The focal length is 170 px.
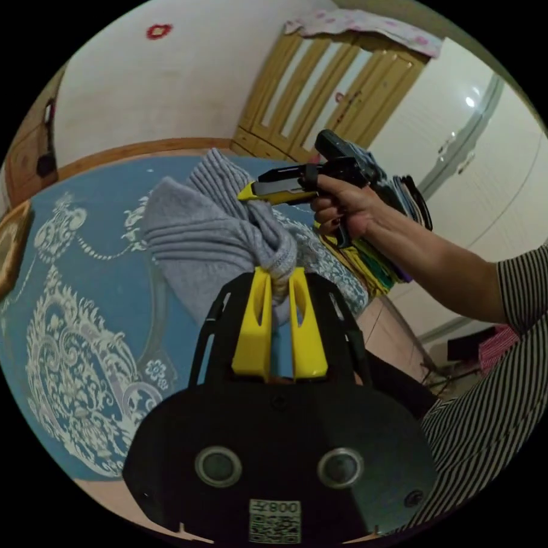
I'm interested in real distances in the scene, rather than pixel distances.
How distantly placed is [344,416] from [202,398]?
49 millimetres

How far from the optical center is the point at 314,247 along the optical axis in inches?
24.14

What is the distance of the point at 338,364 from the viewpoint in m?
0.06

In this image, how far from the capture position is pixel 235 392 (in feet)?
0.16

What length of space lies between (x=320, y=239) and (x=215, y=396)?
65.5cm

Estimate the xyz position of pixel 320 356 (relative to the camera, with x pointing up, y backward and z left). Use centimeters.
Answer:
(-3.6, -6.6, -2.0)

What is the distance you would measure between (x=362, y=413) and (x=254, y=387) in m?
0.04

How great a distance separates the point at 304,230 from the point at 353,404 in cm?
64.4

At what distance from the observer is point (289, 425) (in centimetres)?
4.0

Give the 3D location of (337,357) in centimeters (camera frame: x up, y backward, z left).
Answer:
(-3.6, -6.5, -2.7)

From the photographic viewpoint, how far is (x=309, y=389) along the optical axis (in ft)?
0.16

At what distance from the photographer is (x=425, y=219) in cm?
77.1

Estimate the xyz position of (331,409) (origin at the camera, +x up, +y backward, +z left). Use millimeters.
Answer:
(-45, -43, -19)

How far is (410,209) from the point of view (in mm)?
812

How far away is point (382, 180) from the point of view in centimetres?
87.8

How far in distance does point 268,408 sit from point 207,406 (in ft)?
0.07

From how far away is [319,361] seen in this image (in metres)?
0.06
